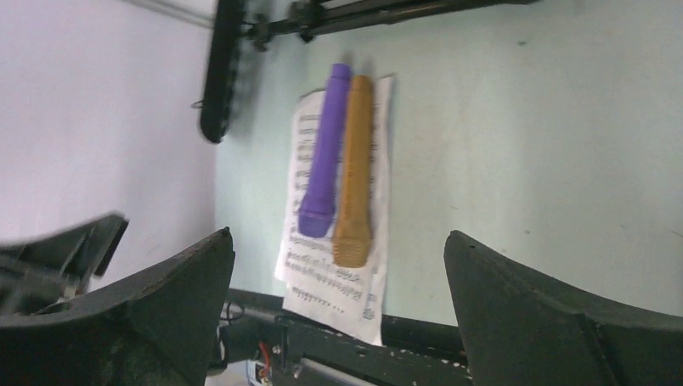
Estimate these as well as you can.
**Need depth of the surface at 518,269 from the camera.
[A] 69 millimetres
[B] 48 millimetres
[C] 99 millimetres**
[C]

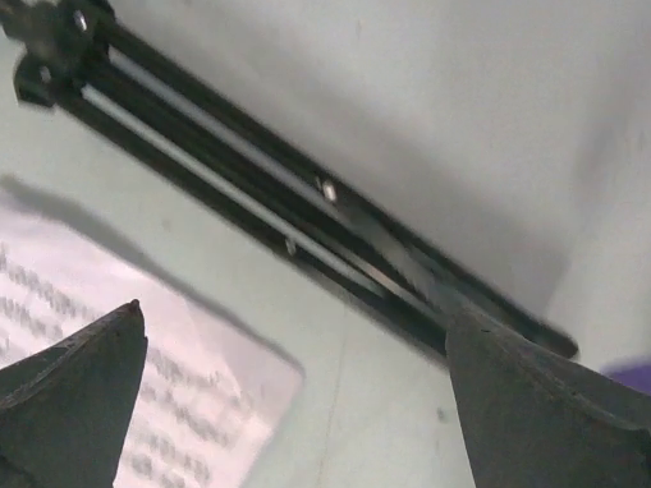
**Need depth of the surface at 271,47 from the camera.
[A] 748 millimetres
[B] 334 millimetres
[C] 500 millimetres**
[B]

